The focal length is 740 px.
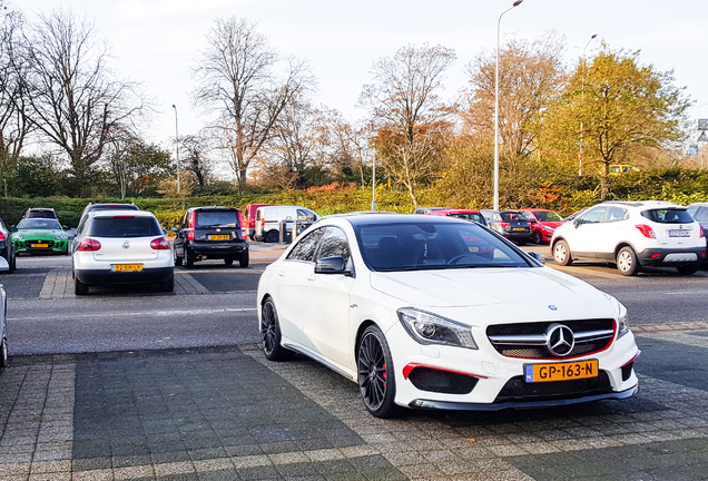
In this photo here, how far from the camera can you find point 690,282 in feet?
53.6

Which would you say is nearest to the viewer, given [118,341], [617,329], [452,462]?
[452,462]

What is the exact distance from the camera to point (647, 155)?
50406 millimetres

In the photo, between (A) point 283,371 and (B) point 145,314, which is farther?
(B) point 145,314

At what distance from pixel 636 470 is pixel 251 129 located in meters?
56.2

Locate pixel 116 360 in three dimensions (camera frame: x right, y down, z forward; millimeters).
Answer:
(-2440, 1229, 7641)

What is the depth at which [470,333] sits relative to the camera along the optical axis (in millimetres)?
4770

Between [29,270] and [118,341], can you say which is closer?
[118,341]

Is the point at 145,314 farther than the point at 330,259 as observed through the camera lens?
Yes

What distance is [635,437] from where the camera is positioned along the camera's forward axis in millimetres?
4789

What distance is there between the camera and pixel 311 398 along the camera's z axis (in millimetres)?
5938

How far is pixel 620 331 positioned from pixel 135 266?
10448 millimetres

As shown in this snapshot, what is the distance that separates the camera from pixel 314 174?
59781mm

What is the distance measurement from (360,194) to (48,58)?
76.8 ft

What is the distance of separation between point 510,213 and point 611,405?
27.8 metres

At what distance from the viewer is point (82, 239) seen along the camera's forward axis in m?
13.8

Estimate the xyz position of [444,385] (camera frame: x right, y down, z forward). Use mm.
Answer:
(589, 942, 4828)

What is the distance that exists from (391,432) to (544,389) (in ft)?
3.42

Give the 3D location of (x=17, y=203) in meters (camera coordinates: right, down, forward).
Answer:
(-21.37, -2.37, 47.22)

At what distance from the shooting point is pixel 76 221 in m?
47.8

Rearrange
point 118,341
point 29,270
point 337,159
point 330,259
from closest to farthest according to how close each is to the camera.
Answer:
point 330,259, point 118,341, point 29,270, point 337,159

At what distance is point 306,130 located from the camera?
6062 cm

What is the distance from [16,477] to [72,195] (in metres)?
54.3
